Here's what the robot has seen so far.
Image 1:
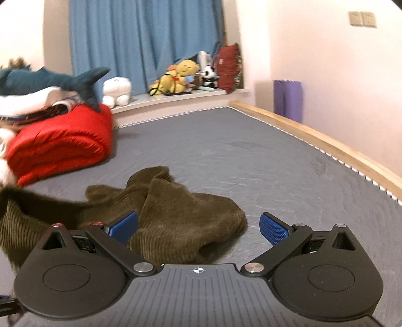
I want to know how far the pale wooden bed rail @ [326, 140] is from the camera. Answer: 0.662 metres
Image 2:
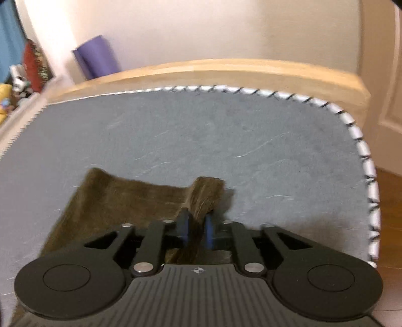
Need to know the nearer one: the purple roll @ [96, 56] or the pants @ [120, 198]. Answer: the pants
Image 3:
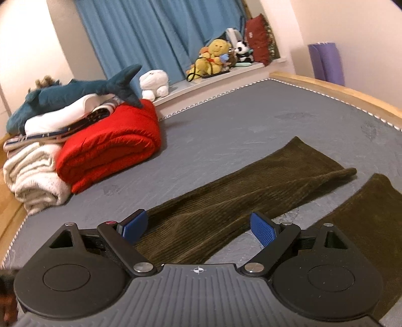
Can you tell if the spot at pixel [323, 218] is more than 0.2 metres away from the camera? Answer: yes
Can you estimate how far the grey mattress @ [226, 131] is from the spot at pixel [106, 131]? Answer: 0.537 metres
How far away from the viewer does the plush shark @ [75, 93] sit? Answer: 0.858 metres
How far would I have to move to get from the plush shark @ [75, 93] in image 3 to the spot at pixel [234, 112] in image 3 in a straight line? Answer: 0.921 metres
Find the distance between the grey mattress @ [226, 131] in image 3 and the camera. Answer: 0.808 metres
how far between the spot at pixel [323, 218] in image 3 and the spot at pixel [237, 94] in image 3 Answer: 1.044 metres
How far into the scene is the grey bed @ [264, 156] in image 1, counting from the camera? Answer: 0.693 metres
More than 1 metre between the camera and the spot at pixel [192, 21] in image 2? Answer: no
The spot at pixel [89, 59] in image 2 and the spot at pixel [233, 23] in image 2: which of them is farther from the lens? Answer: the spot at pixel [89, 59] in image 2
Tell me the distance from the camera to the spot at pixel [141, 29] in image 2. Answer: 0.714 metres
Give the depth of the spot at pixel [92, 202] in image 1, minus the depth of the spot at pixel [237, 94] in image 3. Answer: -0.794 metres
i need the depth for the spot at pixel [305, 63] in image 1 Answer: 0.998 metres
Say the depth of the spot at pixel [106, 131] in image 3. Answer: 0.767 metres
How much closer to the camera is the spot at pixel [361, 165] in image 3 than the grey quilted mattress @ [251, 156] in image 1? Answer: 0.348 metres
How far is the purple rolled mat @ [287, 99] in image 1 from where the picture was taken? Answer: 1.101 metres
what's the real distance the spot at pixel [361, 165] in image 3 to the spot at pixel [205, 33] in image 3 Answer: 1.946 metres
